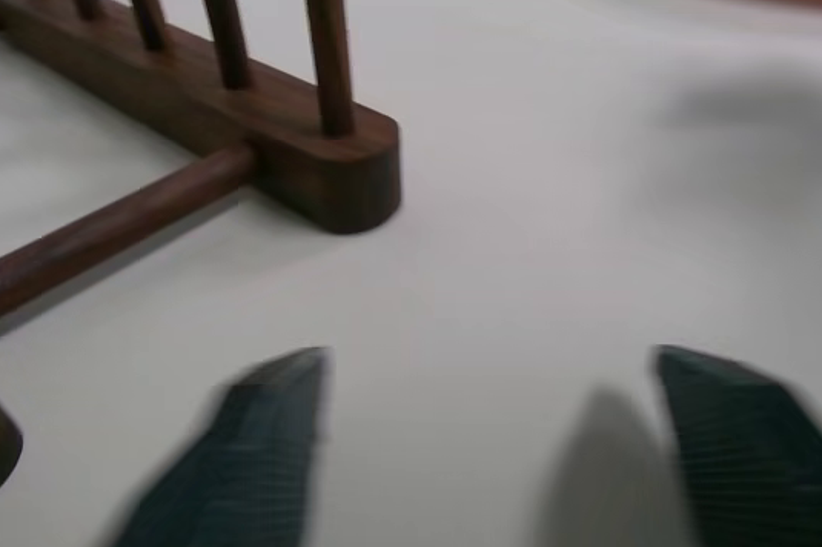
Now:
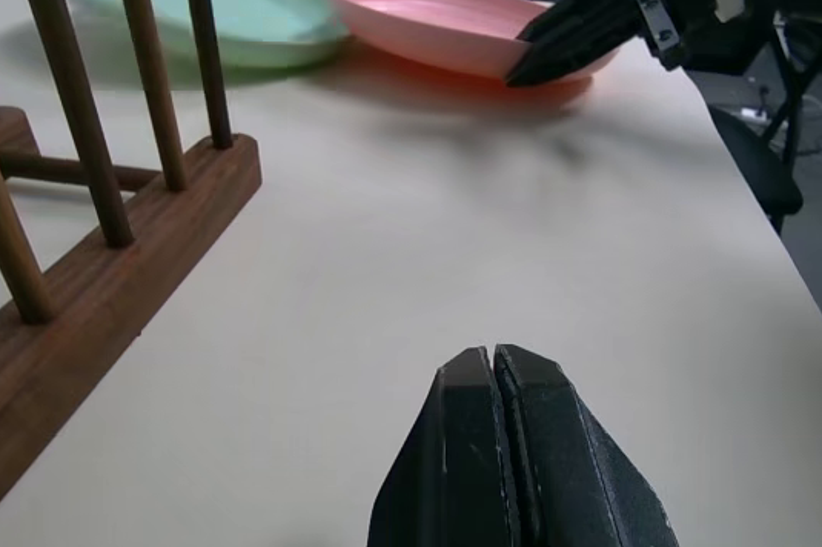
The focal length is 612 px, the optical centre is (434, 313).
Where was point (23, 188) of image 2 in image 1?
hidden
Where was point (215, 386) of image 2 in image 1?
[551, 304]
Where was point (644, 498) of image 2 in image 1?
on the gripper
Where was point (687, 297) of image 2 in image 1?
out of view
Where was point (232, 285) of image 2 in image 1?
[558, 185]
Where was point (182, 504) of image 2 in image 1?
[523, 447]
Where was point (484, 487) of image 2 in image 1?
on the gripper
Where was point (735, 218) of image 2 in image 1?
out of view
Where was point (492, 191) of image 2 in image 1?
out of view
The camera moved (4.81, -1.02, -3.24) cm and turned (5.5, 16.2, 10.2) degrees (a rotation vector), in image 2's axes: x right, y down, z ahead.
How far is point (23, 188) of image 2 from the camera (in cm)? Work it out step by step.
Same point in image 1: hidden, so can't triangulate
Depth ≈ 24.1 cm
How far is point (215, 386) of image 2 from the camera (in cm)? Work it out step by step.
Same point in image 1: (551, 304)
Lens distortion: small
Without the rotation = (551, 304) rotated by (-5.5, -16.2, -10.2) degrees = (379, 358)
Parallax in x = 379 − 215 = 164 px
Pixels from centre = 379 − 434 = -55 px
Depth = (focal length × move right − pixels from centre × move ahead) / parallax = (612 × 4.81 − (-55) × (-3.24)) / 164 = (2943.72 − 178.2) / 164 = 2765.52 / 164 = 16.9 cm
